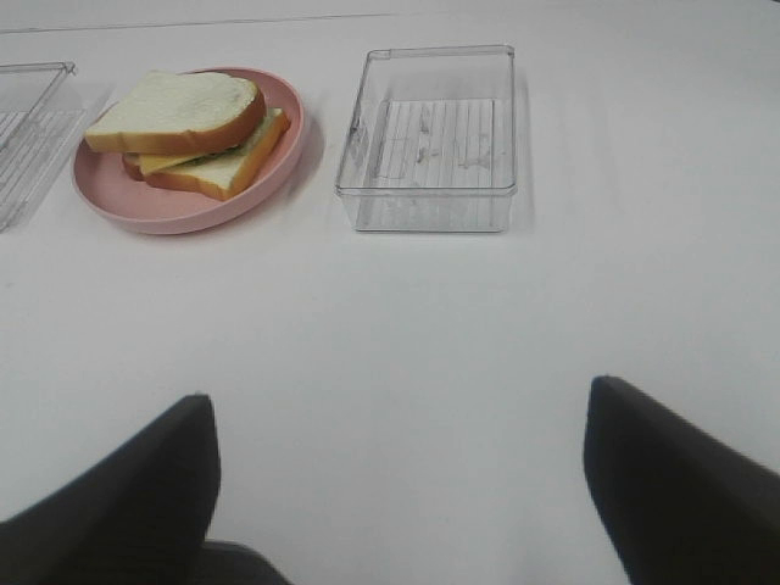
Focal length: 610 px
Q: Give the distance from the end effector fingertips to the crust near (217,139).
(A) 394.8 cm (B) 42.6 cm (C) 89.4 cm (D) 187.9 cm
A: B
